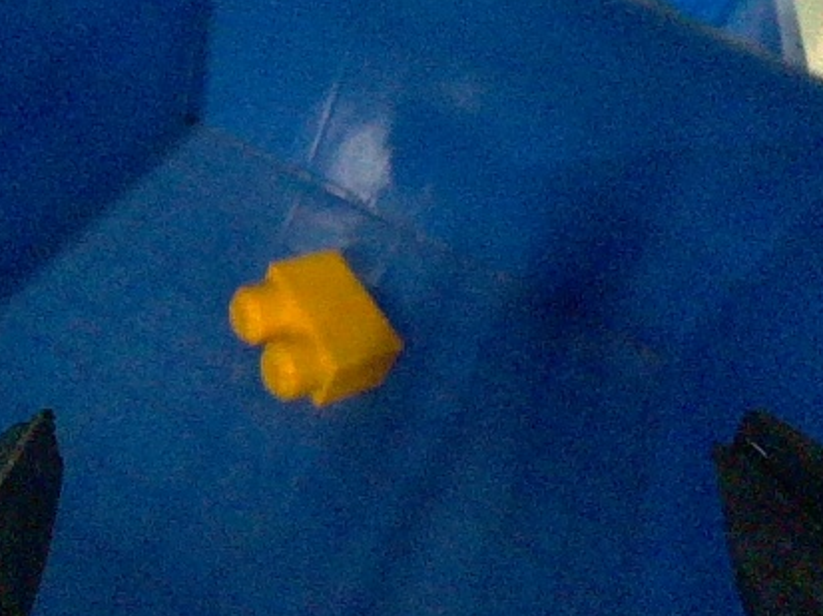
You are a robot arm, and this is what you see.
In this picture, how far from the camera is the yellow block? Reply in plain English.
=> Measured from the camera, the yellow block is 34.8 cm away.
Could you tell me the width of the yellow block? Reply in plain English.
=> Edge to edge, the yellow block spans 5.8 cm.
